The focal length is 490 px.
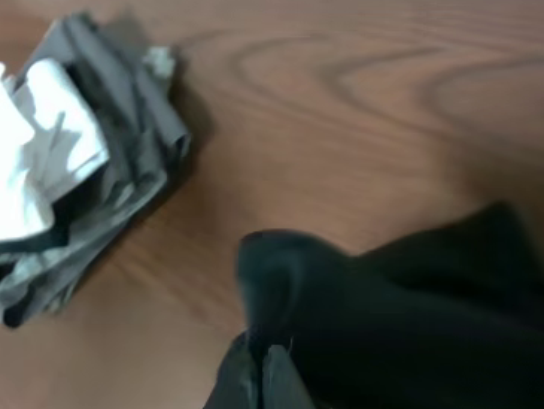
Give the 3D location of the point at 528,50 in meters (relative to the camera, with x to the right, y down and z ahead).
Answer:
(0.196, -0.118, 0.374)

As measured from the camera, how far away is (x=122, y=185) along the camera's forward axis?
1.433 feet

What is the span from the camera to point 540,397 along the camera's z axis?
11.46 inches

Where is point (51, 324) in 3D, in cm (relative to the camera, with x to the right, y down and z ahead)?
(-23.4, 12.7, 50.4)

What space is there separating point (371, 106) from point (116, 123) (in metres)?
0.248

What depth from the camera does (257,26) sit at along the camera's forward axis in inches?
19.84

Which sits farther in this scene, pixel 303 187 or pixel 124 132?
pixel 124 132

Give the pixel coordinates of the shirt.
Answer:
(440, 332)

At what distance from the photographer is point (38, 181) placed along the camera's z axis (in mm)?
409

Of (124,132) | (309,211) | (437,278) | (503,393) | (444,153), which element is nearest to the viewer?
(503,393)

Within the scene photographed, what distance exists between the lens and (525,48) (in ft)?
1.232

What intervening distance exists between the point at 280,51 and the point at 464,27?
0.168 meters

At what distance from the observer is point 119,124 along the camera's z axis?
0.476 meters

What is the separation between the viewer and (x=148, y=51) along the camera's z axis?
56.5 centimetres

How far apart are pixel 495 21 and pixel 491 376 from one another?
0.274 metres

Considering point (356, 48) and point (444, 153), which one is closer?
point (444, 153)

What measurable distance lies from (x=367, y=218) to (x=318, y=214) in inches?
1.67

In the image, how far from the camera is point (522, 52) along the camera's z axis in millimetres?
375
